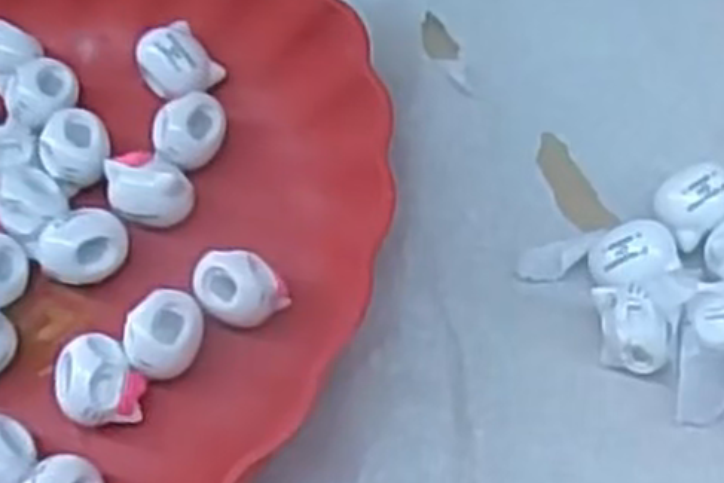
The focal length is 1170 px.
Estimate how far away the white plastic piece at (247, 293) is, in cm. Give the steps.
Endpoints: (191, 289), (287, 289)
Real span ≈ 2.8 cm
Apparent span = 287 - 191 = 96 px
Depth = focal length * real span / apparent span = 1170 * 2.8 / 96 = 34.1 cm
